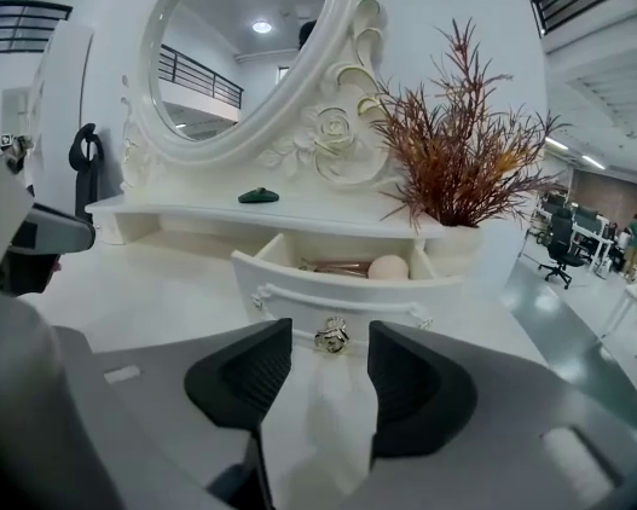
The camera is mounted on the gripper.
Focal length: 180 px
Measured from the camera, the farther of the small drawer seen at (x=336, y=297) and the spot at pixel (x=249, y=123) is the spot at pixel (x=249, y=123).
The camera is separated from the pale round puff seen at (x=387, y=268) by 17 cm.
In camera coordinates, the spot at pixel (x=334, y=219) has a depth of 17 cm.
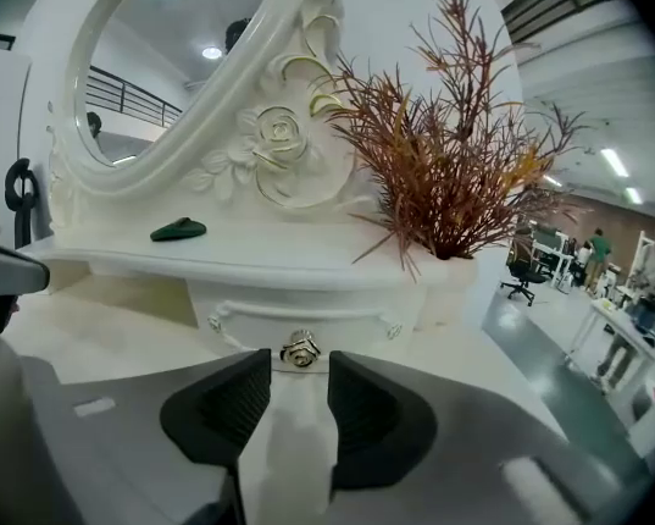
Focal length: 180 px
Measured from the camera, the farther of the small drawer seen at (x=245, y=320) and the spot at pixel (x=450, y=355) is the spot at pixel (x=450, y=355).
The camera is separated from the spot at pixel (x=423, y=347) by 16 cm.
In camera coordinates, the spot at pixel (x=175, y=340) has a depth of 13 cm.
